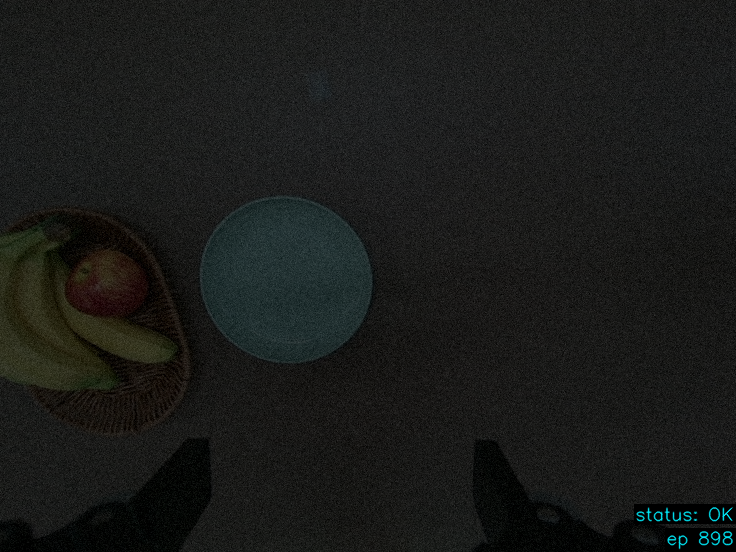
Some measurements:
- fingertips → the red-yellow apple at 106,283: 40 centimetres.
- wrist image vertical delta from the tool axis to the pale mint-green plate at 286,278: 3 centimetres up.
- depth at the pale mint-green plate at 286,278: 53 centimetres.
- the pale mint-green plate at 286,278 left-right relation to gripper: Left.
